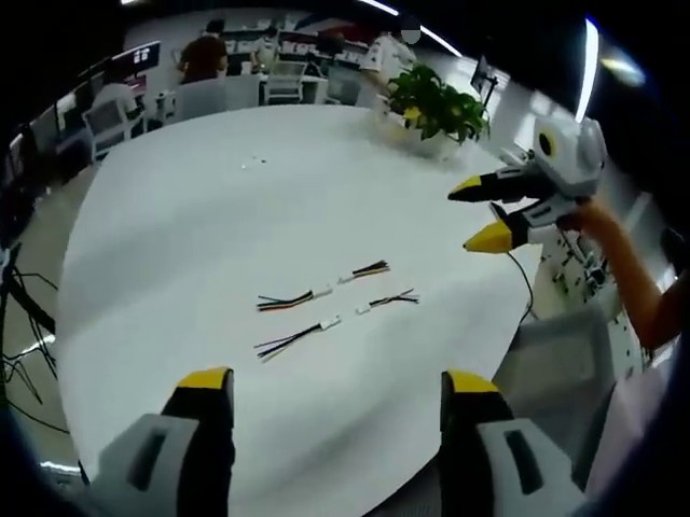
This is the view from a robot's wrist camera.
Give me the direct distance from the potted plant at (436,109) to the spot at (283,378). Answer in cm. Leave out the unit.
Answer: 79.8
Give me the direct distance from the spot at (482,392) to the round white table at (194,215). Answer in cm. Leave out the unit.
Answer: 41.1
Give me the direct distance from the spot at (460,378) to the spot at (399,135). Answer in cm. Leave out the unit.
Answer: 78.8
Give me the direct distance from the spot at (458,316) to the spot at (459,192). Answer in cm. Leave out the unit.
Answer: 17.7
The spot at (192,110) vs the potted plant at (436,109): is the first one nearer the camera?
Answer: No
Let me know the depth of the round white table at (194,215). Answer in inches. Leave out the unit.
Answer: 12.2
